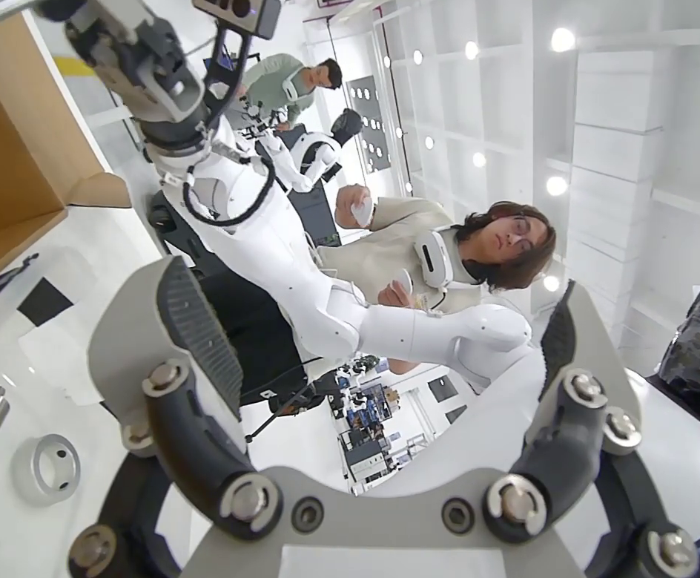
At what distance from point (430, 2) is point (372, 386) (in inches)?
228.88

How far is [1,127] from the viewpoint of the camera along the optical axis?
275 mm

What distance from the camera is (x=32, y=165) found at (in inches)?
11.59

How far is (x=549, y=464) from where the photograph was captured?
64mm

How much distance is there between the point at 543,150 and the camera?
4.208 metres

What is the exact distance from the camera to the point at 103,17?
0.200 meters

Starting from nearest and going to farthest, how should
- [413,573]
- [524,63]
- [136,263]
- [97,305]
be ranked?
[413,573] < [97,305] < [136,263] < [524,63]

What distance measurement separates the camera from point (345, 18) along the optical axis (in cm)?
579.8

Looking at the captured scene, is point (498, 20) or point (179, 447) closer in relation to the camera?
point (179, 447)

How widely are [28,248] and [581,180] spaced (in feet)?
15.524

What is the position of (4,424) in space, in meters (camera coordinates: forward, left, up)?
(0.263, 0.250, -0.097)

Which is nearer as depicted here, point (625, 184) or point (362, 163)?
point (625, 184)

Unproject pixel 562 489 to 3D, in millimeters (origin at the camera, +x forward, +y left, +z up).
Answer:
(60, -38, -36)

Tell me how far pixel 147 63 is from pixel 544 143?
4.989m

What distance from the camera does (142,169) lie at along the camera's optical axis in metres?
2.308

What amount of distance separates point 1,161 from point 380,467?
4.904 metres

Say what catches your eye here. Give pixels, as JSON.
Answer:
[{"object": "ring", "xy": [48, 470]}]

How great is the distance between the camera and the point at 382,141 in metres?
6.684
